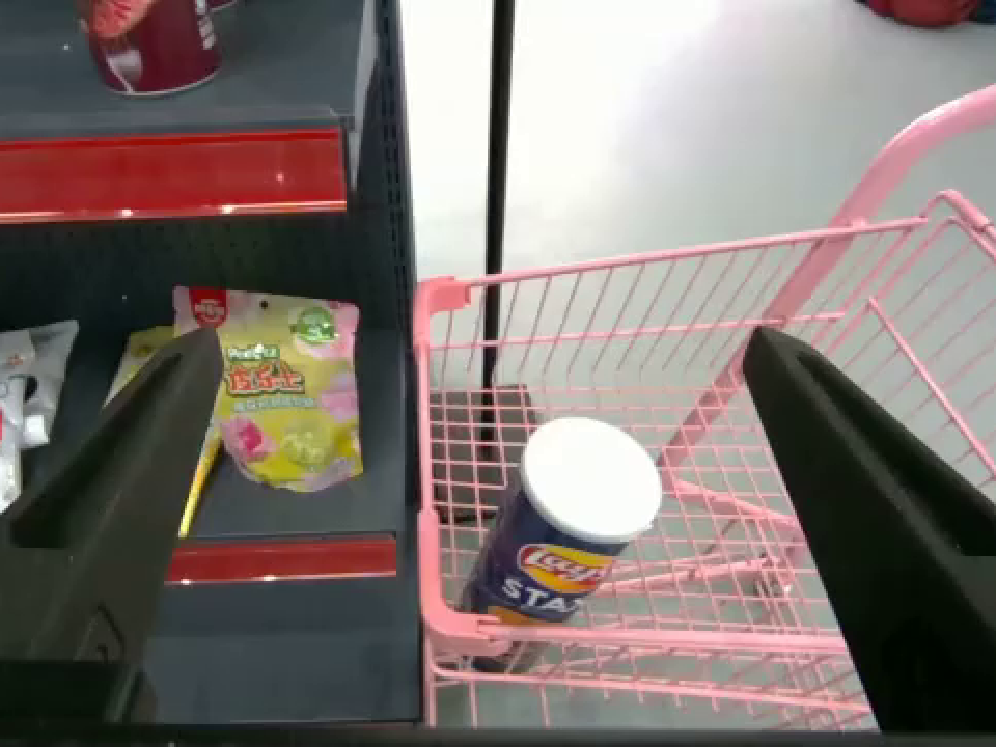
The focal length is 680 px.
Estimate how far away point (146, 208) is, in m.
0.35
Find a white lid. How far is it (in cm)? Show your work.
Position in the image: (588, 467)
Opposite edges: (525, 450), (656, 509)
Size in the image = √((656 − 525)² + (509 − 450)²) = 144 px
Physical size ≈ 6.7 cm
Depth = focal length × physical size / size in the image = 680 × 6.7 / 144 = 31.6 cm
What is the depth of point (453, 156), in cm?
190.4
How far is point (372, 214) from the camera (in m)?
0.73
